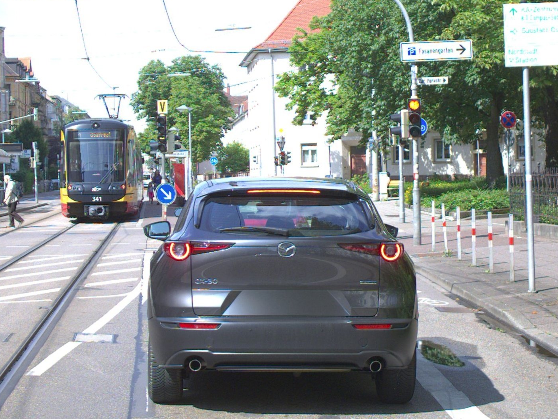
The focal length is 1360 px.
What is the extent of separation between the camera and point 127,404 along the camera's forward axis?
30.5 feet

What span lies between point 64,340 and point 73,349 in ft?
2.11

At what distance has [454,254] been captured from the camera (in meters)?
24.2

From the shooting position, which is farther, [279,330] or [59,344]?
[59,344]

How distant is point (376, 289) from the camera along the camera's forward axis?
8530mm

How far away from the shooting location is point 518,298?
1663 cm

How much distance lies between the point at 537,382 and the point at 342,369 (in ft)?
8.78

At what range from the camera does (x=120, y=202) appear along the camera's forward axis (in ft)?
149

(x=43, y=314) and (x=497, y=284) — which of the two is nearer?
(x=43, y=314)

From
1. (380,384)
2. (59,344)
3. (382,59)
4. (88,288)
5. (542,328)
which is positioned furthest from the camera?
(382,59)

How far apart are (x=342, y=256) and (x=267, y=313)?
59 centimetres

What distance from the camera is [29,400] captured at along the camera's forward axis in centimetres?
919

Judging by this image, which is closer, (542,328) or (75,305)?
(542,328)

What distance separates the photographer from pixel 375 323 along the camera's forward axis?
27.8 feet

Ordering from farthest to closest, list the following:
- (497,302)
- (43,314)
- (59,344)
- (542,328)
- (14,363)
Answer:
(497,302) → (43,314) → (542,328) → (59,344) → (14,363)

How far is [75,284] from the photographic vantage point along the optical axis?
62.8ft

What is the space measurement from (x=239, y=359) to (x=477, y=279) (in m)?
11.3

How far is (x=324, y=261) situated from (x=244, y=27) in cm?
5511

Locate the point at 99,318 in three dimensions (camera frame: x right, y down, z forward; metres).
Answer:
(-1.93, 1.16, 14.60)

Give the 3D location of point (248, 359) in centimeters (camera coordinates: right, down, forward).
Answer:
(-19, 92, 839)

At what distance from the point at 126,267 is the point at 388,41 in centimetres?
2723

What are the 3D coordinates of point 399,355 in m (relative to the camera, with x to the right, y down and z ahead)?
(0.75, 0.90, 8.50)

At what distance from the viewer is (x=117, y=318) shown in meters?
14.7
